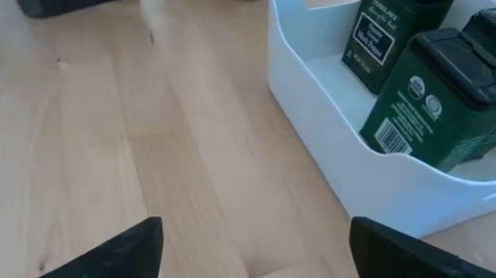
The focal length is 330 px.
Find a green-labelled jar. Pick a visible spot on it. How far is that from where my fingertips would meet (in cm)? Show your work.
Where the fingertips would meet: pixel (261, 235), depth ≈ 10.9 cm
Green-labelled jar: pixel (453, 93), depth ≈ 16.1 cm
Ahead = object depth − fingertip depth = 16.1 − 10.9 = 5.2 cm
Right of the fingertips ≈ 10.1 cm
Down from the fingertips ≈ -6.2 cm
Total distance = √(ahead² + right² + down²) = √(5.2² + 10.1² + (-6.2)²) = 12.9 cm
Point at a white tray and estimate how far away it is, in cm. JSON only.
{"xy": [391, 189], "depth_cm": 16.0}
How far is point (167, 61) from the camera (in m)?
0.299
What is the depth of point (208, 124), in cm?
25.3
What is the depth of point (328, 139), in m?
0.204
